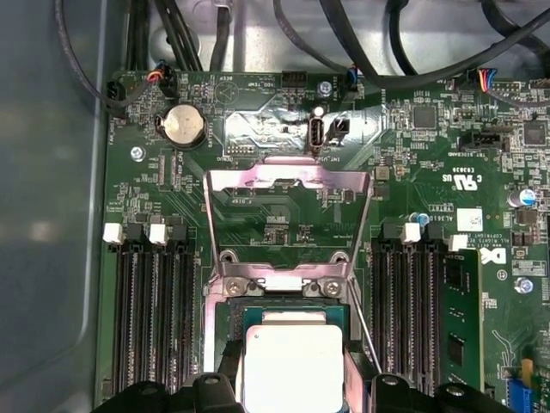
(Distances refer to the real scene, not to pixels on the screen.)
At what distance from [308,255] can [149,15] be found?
16.4 cm

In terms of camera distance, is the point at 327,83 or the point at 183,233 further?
the point at 327,83

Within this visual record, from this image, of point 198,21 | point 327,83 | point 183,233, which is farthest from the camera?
point 198,21

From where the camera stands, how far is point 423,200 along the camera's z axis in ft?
0.569

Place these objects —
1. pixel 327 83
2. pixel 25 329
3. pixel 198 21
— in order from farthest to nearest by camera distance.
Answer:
1. pixel 198 21
2. pixel 327 83
3. pixel 25 329

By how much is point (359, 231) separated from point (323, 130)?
0.053 meters

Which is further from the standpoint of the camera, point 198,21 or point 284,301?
point 198,21

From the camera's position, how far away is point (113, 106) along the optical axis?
0.524ft

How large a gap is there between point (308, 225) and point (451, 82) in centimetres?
10.7

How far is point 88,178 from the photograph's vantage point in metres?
0.162

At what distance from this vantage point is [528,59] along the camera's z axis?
0.191 meters

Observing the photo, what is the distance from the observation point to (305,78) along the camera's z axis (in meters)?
0.175

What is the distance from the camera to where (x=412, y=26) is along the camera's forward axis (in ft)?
0.634

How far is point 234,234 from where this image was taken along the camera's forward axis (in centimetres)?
17.1

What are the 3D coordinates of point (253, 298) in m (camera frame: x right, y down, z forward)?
(-0.010, 0.042, 0.164)

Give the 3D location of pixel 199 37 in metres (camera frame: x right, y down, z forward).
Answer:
(-0.043, -0.100, 0.195)

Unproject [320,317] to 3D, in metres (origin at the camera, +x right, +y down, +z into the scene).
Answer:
(0.021, 0.047, 0.152)

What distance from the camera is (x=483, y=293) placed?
0.170m

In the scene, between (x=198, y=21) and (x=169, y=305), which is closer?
(x=169, y=305)

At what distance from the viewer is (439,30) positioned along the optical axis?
0.194m

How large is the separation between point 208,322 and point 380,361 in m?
0.086

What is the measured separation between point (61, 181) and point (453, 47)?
0.702 ft

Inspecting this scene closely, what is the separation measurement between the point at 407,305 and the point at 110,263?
14.7 centimetres
